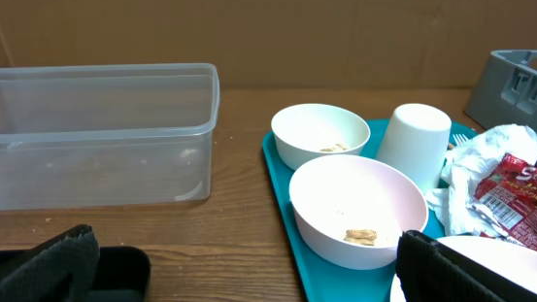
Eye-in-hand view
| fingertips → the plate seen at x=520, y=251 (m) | 0.277 |
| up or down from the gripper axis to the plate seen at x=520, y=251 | down |
